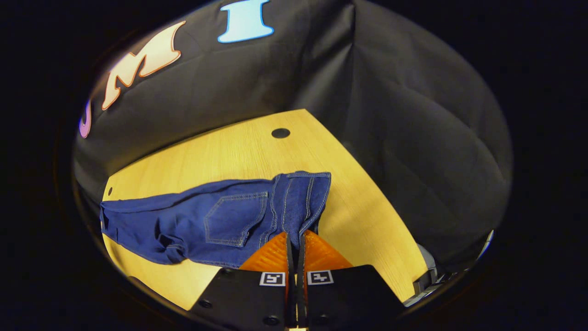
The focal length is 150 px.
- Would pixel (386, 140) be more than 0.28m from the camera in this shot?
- yes
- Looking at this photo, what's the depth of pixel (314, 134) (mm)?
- 419mm
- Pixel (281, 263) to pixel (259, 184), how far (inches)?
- 7.2in
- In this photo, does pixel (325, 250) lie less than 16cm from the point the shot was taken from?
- yes
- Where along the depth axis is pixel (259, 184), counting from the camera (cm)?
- 25.2cm
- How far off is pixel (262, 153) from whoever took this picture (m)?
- 0.373m
